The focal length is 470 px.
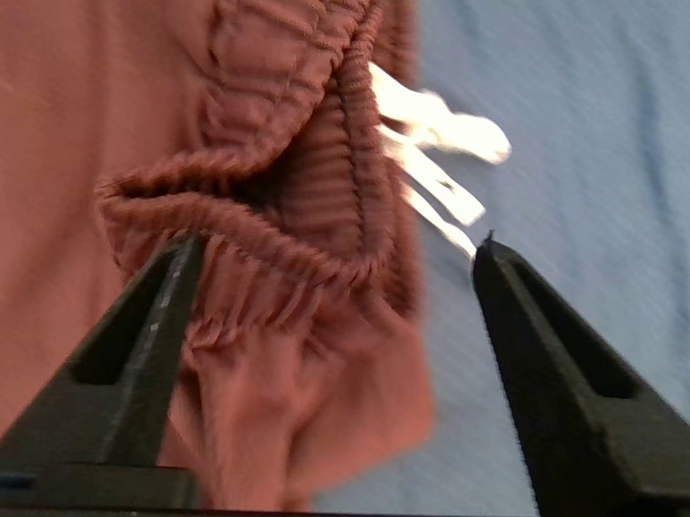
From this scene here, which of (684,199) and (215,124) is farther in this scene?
(684,199)

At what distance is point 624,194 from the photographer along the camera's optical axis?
0.852 feet

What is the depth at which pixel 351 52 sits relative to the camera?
0.550 ft

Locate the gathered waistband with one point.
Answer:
[271, 230]

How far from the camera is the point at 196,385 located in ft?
0.505

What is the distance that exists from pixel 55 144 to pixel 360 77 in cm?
11.2

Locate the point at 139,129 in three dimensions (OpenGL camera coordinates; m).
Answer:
(-0.076, 0.048, -0.167)

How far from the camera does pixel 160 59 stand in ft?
0.554

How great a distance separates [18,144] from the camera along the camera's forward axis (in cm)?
15.5

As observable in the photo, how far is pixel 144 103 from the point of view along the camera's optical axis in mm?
168

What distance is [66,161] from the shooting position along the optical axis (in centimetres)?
16.0

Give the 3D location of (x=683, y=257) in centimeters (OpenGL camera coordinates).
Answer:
(18.4, 0.0, -27.2)

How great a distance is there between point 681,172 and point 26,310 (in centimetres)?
32.6

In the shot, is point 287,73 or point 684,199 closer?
point 287,73

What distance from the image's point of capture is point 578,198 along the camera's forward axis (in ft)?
0.825
